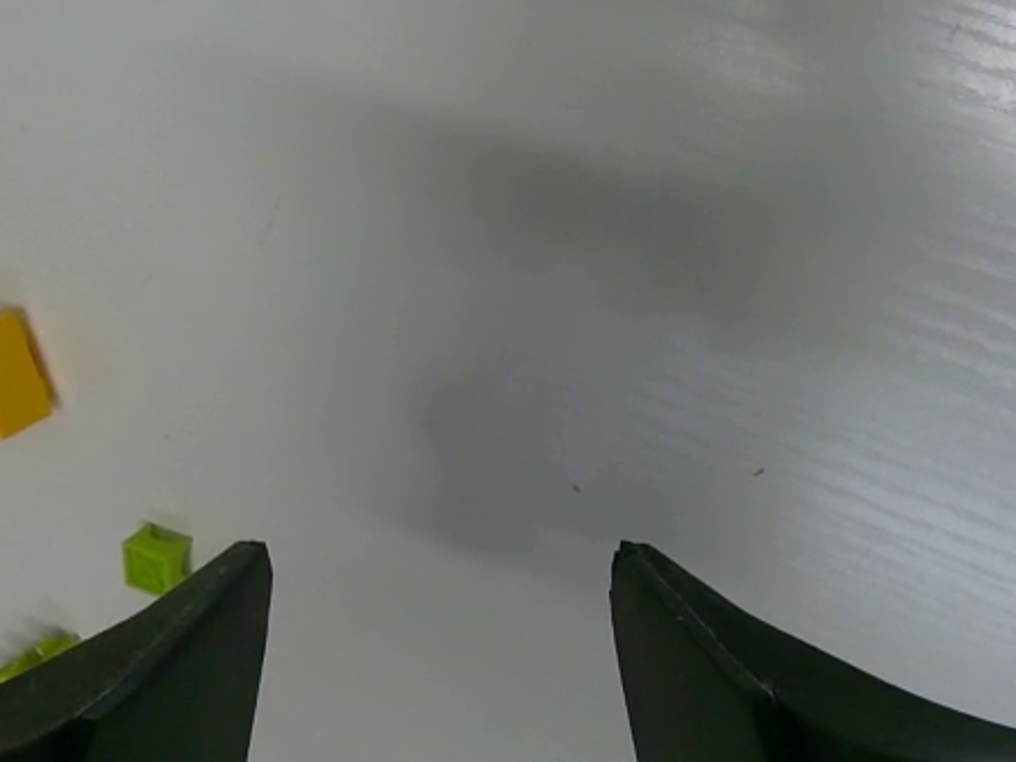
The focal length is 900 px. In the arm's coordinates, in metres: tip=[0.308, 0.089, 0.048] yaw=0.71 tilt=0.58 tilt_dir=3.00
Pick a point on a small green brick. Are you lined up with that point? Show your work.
Small green brick: at (157, 556)
Spot straight below the gripper: (553, 415)
Error right in the image ≈ -0.113 m
Error up in the image ≈ -0.059 m
Image right, in the arm's axes = (cos(yaw), sin(yaw)) = (cos(0.71), sin(0.71)) = (0.758, 0.652)
Image up, in the arm's axes = (-sin(yaw), cos(yaw)) = (-0.652, 0.758)
Move = error right × image right + error up × image up = -0.113 × (0.758, 0.652) + (-0.059) × (-0.652, 0.758) = (-0.047, -0.118) m
Target = tip + move = (0.308, 0.089) + (-0.047, -0.118) = (0.261, -0.029) m
Length of the move = √((-0.047)² + (-0.118)²) = 0.127 m
Lined up (within 0.02 m)? 0.127 ≥ 0.02, so no
